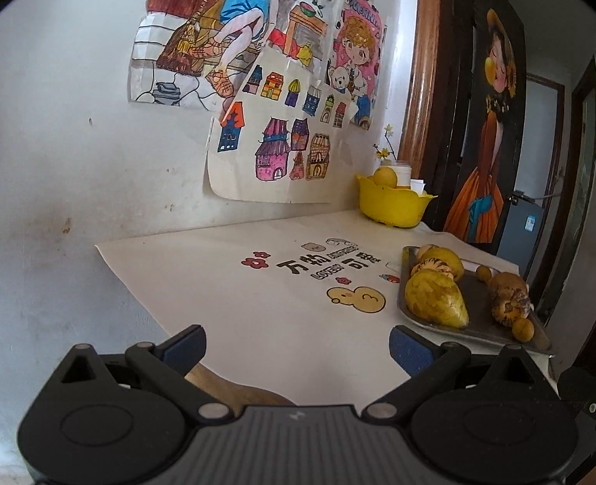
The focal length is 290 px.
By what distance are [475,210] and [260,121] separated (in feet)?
3.640

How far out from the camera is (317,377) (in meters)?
0.175

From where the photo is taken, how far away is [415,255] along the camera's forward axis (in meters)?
0.474

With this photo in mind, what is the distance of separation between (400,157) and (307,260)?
569mm

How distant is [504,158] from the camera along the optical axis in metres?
1.142

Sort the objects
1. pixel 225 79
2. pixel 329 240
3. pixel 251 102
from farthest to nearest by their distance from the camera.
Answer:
pixel 329 240 → pixel 251 102 → pixel 225 79

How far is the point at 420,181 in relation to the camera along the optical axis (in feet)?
2.377

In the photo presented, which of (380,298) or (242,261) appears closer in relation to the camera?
(380,298)

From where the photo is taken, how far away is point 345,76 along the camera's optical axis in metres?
0.578

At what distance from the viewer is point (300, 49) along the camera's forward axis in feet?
1.456

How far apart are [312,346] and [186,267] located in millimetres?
162

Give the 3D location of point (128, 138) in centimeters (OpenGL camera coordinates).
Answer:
(-20.2, 12.8, -28.6)

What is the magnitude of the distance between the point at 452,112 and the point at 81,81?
1.062 meters

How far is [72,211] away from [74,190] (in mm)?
25

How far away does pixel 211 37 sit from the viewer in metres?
0.311

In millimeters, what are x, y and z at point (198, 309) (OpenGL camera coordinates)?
(-83, -55, -224)

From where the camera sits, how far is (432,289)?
236 millimetres

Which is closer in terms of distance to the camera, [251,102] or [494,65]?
[251,102]

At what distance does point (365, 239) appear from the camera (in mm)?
531

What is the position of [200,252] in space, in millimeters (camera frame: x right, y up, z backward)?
(-117, -12, -333)

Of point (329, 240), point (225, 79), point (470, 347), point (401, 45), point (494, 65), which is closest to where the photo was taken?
point (470, 347)

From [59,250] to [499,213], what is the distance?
5.664ft

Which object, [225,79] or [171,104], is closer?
[171,104]
